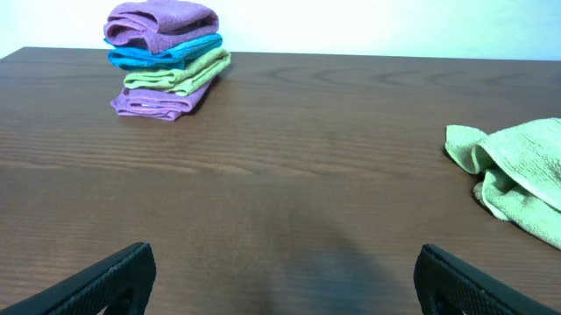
The cloth at (152, 24): left or right of the hand?
Left.
Along the gripper's pointing direction, how far is the fingertip plane from the cloth at (152, 24)?
Approximately 330 mm.
Tell me the up/down offset of the cloth at (152, 24) relative to the end effector's line of sight in the wrist image.
66 mm up.
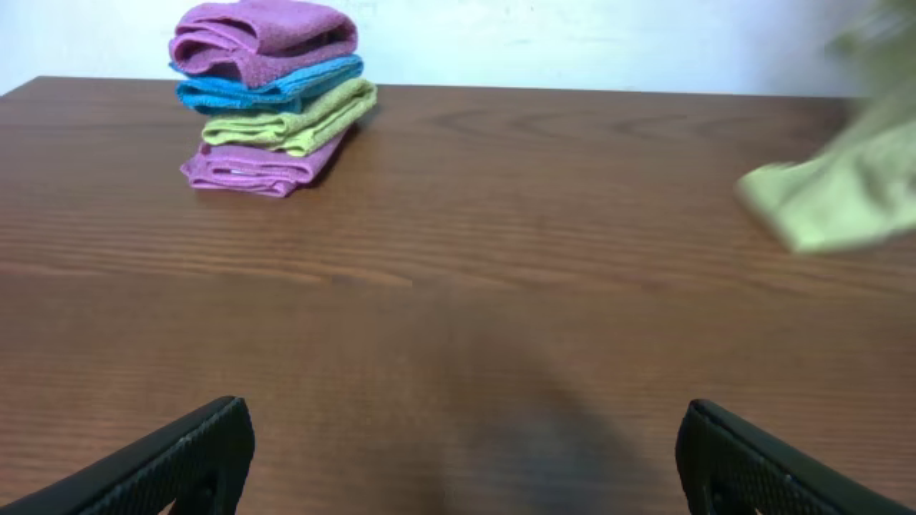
The cloth at (249, 40): left or right of the hand?
Left.
Along the gripper's pointing direction, how far is the fingertip plane from the cloth at (249, 40)?
Approximately 329 mm.
Tell me the up/down offset of the cloth at (249, 40) relative to the end effector's line of sight in the wrist image.
66 mm up.
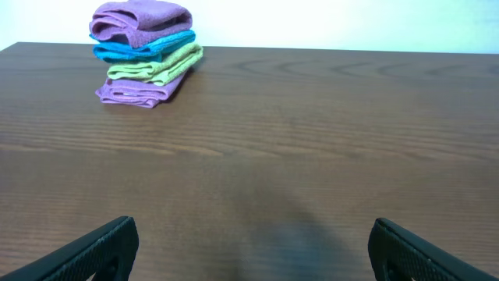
The cloth at (134, 22): left or right of the hand?
Left.
Along the gripper's pointing direction, how far is the fingertip plane from the cloth at (134, 22)?
Approximately 330 mm.
Tell me the up/down offset of the cloth at (134, 22) relative to the end effector's line of sight in the wrist image.
66 mm up.
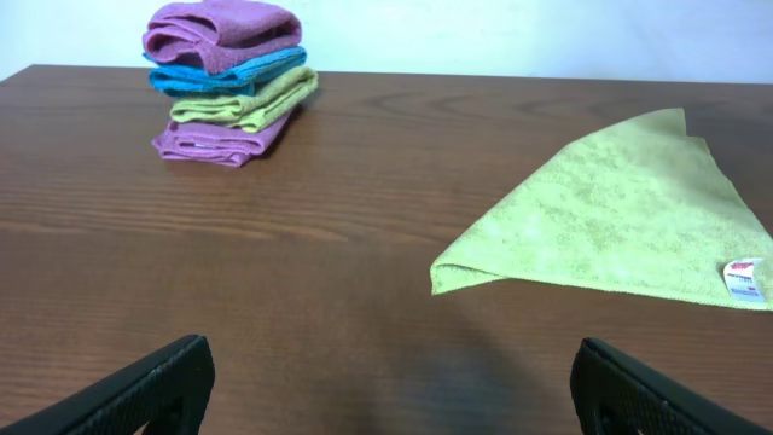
The white label at (739, 270): left or right of the hand?
Right.
Along the gripper's pointing direction, how far is the fingertip plane from the cloth at (210, 34)?
Approximately 329 mm.
Tell me the up/down offset of the cloth at (210, 34) relative to the end effector's line of sight in the wrist image.
66 mm up.
